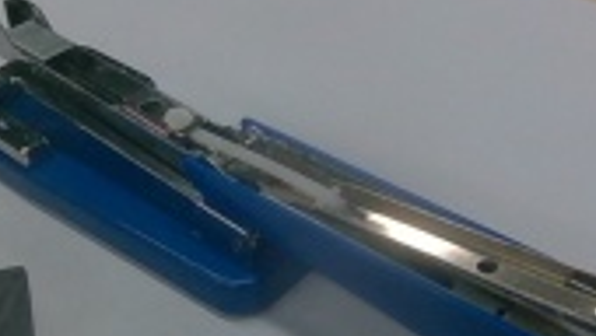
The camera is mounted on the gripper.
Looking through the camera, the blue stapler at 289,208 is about 18.0 cm away.
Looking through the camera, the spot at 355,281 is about 17.4 cm away.
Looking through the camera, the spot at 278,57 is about 30.0 cm away.
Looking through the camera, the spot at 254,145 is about 20.3 cm away.
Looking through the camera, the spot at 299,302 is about 20.0 cm away.
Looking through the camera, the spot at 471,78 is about 28.7 cm away.
